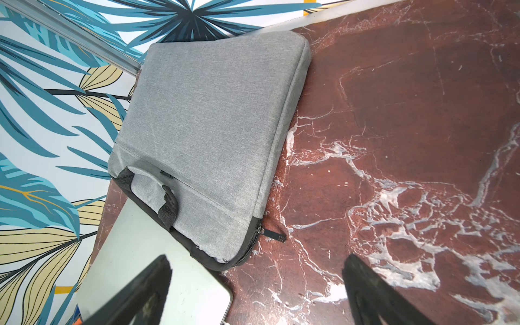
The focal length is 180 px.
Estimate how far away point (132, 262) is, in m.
0.343
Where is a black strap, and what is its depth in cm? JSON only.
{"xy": [168, 211], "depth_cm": 27.1}
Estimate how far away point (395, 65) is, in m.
0.199
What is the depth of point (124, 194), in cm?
42.3
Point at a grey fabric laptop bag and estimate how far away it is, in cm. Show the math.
Pixel: (195, 155)
Edge pixels: (189, 251), (219, 40)
Size in the image = sqrt((219 - 189)^2 + (251 - 40)^2) = 213 px
Real size: about 30.7 cm
Depth = focal length * real size / size in the image = 180 * 30.7 / 213 = 25.9 cm
